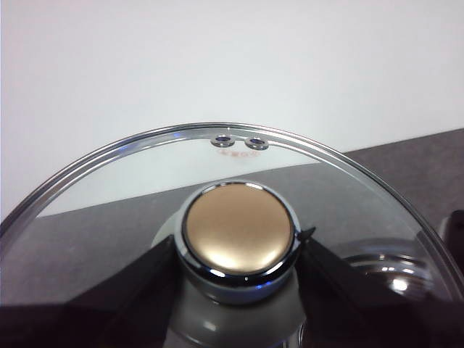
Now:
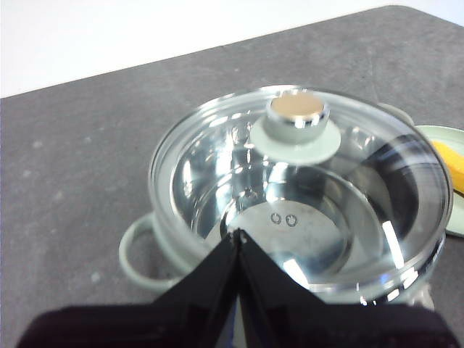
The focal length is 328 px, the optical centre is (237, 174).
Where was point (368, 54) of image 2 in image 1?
out of view
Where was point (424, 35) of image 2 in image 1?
out of view
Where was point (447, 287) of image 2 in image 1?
out of view
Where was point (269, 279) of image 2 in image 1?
on the gripper
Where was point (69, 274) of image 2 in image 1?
out of view
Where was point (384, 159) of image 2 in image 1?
out of view
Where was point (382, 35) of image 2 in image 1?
out of view
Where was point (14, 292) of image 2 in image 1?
out of view
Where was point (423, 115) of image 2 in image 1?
out of view
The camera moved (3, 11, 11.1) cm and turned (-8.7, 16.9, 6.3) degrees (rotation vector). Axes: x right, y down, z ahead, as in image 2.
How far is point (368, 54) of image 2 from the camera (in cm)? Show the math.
Same point in image 1: out of view, so can't triangulate
Estimated depth: about 75.2 cm
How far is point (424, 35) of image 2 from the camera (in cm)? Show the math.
Same point in image 1: out of view, so can't triangulate
Estimated depth: about 81.6 cm
